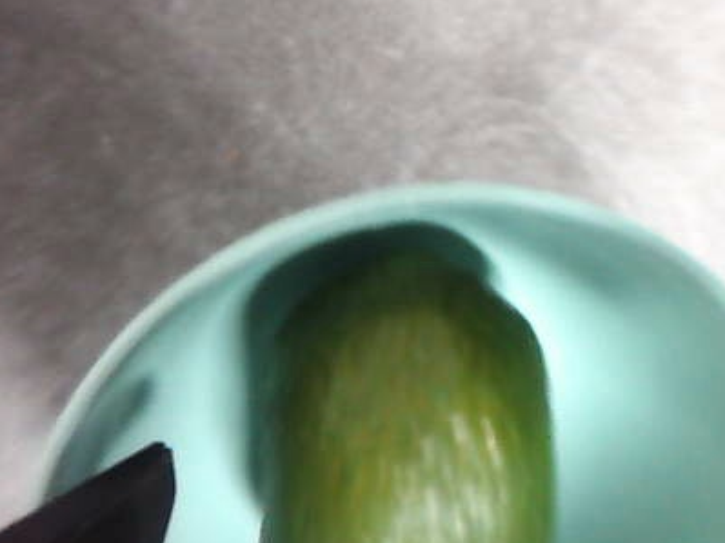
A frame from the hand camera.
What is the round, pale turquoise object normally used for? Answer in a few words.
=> Holding food
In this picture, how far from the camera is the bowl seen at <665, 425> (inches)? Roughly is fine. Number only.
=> 6
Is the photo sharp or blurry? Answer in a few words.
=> Blurry
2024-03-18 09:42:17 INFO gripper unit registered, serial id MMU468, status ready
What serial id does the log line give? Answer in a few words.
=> MMU468
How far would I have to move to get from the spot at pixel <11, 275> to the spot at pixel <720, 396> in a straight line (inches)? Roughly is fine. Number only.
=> 5
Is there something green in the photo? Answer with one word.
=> Yes
